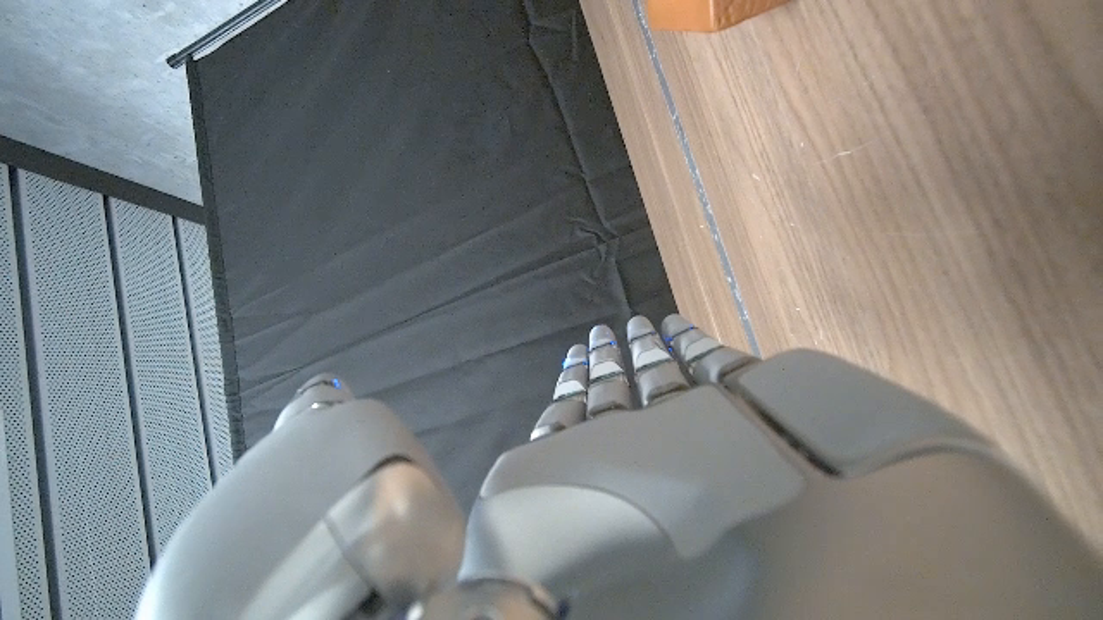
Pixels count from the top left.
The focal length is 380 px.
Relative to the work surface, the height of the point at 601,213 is 0.07 meters.
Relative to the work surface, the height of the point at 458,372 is 0.37 meters.
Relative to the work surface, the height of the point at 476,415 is 0.36 meters.
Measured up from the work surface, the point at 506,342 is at 0.28 meters.
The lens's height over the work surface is 0.12 meters.
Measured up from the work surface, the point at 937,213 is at 0.00 meters.
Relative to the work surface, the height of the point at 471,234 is 0.29 meters.
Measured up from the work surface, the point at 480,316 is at 0.31 meters.
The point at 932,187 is 0.00 meters above the work surface.
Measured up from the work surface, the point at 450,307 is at 0.36 meters.
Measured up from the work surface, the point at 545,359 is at 0.22 meters.
